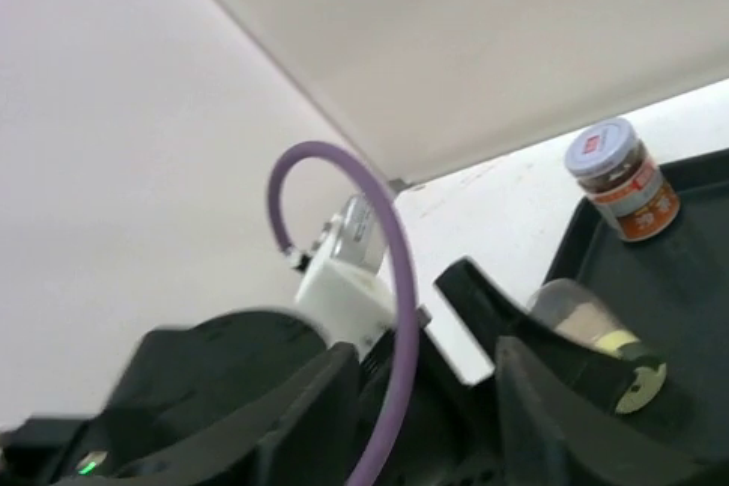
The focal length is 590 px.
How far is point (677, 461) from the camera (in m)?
0.073
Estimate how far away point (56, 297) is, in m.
0.703
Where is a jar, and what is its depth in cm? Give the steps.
Pixel: (612, 164)
Opposite edges: (587, 129), (656, 233)
Size in the image = sqrt((656 - 587)^2 + (233 - 129)^2) = 125 px
Real size ≈ 10.6 cm
Depth = focal length * real size / size in the image = 590 * 10.6 / 125 = 50.0 cm
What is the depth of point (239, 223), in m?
0.877
